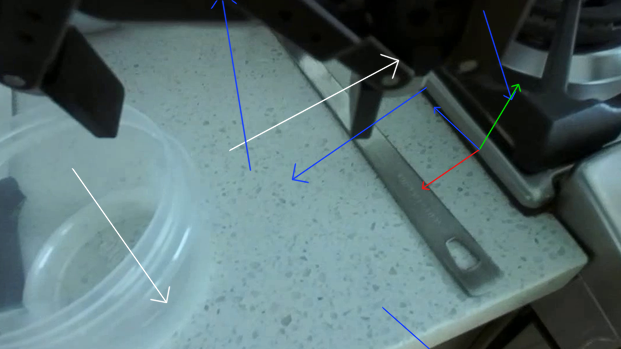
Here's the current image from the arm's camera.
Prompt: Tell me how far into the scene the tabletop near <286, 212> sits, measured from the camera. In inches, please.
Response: 9.4 inches

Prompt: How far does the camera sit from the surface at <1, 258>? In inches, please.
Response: 8.8 inches

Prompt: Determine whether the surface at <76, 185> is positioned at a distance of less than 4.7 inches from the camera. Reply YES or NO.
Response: NO

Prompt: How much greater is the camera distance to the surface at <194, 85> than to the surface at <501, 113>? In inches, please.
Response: 3.4 inches

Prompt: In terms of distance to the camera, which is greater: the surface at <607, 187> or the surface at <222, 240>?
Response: The surface at <222, 240>

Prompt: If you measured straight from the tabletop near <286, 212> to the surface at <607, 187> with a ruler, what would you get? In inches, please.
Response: 6.1 inches

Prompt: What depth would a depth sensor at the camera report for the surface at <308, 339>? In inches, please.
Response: 7.8 inches

